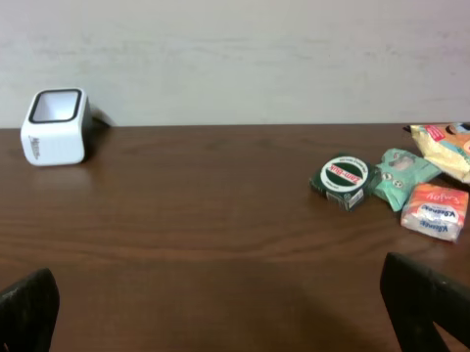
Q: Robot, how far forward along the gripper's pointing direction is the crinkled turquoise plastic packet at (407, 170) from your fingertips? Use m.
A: The crinkled turquoise plastic packet at (407, 170): 0.304m.
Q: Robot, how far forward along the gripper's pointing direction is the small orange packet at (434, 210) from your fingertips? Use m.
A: The small orange packet at (434, 210): 0.223m.
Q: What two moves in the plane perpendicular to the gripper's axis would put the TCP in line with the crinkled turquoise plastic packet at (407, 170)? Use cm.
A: Go 25.3cm right and 9.4cm down.
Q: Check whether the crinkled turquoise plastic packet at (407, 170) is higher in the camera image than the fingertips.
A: Yes.
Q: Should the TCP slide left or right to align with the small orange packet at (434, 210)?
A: Right.
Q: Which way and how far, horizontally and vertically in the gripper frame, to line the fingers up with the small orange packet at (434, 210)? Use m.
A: Move the gripper 0.240m right and 0.105m down.
